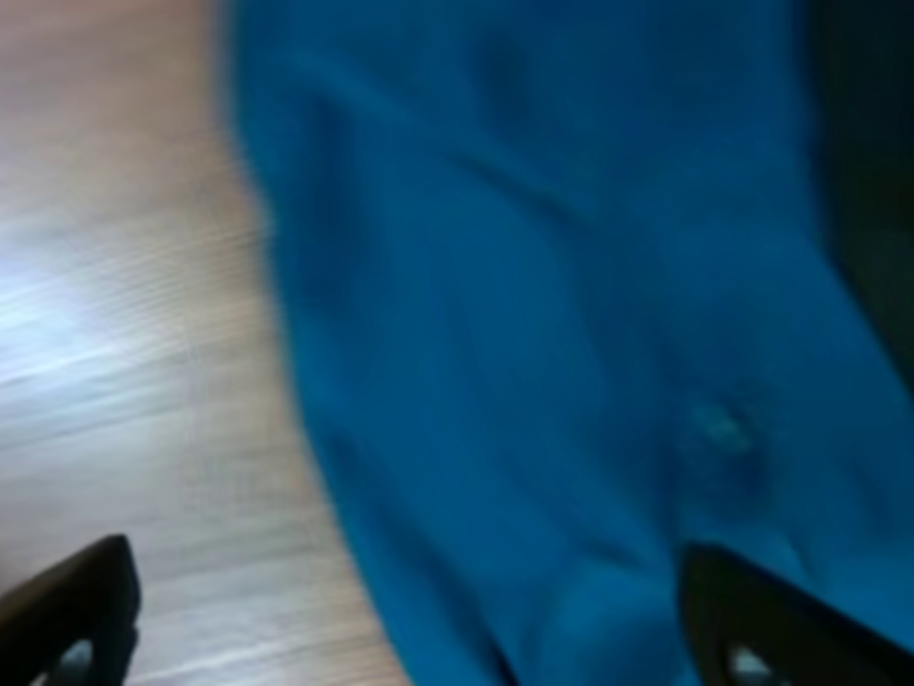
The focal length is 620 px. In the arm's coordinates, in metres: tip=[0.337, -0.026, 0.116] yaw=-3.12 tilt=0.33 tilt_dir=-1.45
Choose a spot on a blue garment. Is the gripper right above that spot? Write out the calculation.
Blue garment: pixel (598, 383)
Going straight down, the gripper lands at: (434, 411)
Error right in the picture ≈ 0.055 m
Error up in the picture ≈ 0.010 m
Picture right, in the arm's axes = (cos(yaw), sin(yaw)) = (cos(-3.12), sin(-3.12)) = (-1.000, -0.022)
Picture up, in the arm's axes = (-sin(yaw), cos(yaw)) = (0.022, -1.000)
Move = error right · picture right + error up · picture up = 0.055 · (-1.000, -0.022) + 0.010 · (0.022, -1.000) = (-0.055, -0.011) m
Target = tip + move = (0.337, -0.026) + (-0.055, -0.011) = (0.282, -0.037) m
Length of the move = √((-0.055)² + (-0.011)²) = 0.056 m
Lined up (within 0.02 m)? 0.056 ≥ 0.02, so no
